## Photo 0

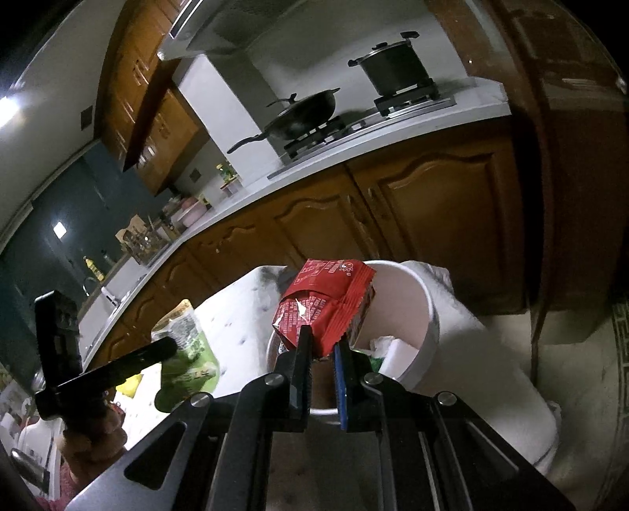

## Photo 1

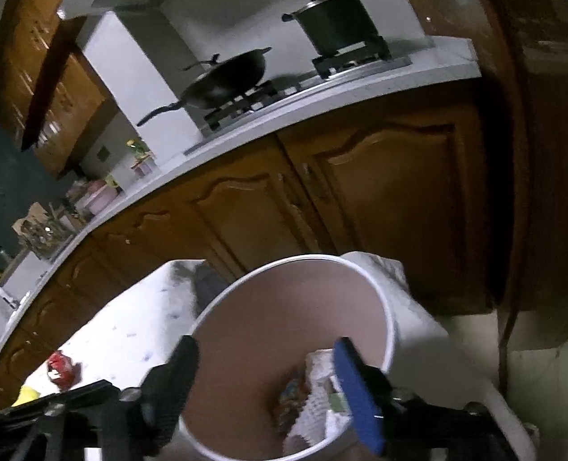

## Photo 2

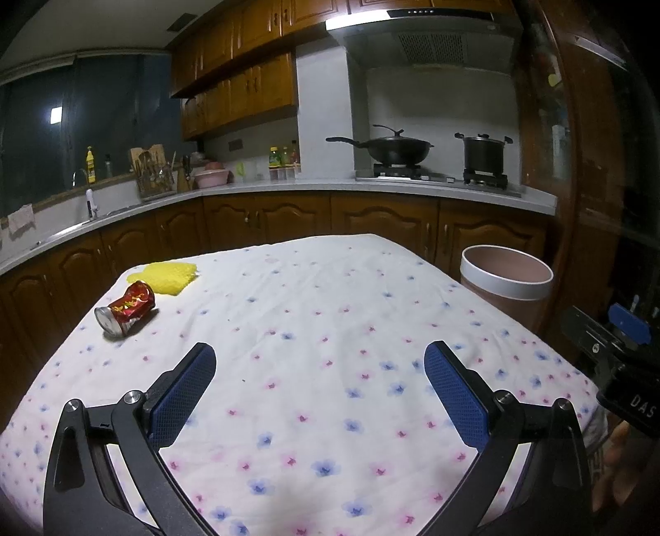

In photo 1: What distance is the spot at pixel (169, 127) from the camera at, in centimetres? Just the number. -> 105.6
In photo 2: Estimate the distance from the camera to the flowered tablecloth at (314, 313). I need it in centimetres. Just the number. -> 33.0
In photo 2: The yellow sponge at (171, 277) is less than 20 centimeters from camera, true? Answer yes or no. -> no
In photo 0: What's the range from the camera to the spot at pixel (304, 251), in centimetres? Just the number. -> 98.3
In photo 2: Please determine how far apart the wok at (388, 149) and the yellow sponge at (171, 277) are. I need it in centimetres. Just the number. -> 102.5
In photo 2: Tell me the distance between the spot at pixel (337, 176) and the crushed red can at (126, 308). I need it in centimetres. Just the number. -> 123.0
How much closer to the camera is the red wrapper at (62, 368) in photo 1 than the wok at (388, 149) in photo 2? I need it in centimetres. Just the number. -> 72.4
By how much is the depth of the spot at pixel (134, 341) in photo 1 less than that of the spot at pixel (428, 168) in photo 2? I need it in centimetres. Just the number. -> 94.0
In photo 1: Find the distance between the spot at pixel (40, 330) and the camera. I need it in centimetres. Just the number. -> 97.2
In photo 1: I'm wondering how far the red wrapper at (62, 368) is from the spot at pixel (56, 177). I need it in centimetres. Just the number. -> 203.0
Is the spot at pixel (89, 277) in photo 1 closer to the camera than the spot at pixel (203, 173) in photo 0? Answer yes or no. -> yes
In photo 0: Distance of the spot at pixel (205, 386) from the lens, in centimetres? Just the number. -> 17.5
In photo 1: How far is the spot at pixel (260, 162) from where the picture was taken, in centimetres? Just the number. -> 67.5
